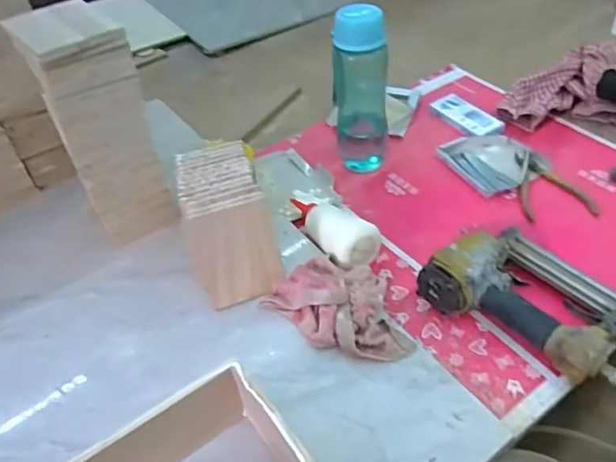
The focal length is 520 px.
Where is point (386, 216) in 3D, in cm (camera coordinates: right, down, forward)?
(11.1, -2.1, 72.9)

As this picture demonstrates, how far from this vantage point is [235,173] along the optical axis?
0.625 metres

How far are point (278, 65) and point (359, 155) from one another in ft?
1.449

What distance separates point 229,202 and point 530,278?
0.352 meters

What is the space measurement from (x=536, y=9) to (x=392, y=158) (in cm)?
72.5

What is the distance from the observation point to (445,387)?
0.515 metres

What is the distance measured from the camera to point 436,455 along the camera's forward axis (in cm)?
46.6

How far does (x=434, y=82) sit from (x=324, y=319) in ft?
1.937

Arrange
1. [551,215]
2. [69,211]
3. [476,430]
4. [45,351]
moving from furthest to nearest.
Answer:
[69,211]
[551,215]
[45,351]
[476,430]

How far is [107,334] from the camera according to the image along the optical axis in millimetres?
599

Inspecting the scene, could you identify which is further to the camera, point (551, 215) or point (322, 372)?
point (551, 215)

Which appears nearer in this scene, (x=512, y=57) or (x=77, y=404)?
(x=77, y=404)

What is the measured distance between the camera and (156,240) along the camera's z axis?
65.1 centimetres

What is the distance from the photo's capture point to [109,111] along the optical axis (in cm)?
58.9

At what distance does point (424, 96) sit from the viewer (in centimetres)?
92.7

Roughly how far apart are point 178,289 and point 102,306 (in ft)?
0.299

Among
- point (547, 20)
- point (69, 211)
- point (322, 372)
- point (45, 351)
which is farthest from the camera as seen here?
point (547, 20)

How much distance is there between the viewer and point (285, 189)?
30.74 inches

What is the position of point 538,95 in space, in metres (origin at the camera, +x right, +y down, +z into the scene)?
(0.382, -0.225, 0.846)

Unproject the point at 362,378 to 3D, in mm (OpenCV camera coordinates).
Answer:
(57, 151, 532)

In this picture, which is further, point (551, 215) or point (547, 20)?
point (547, 20)

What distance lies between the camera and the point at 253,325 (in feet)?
1.923

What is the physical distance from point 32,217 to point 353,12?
1.756 ft
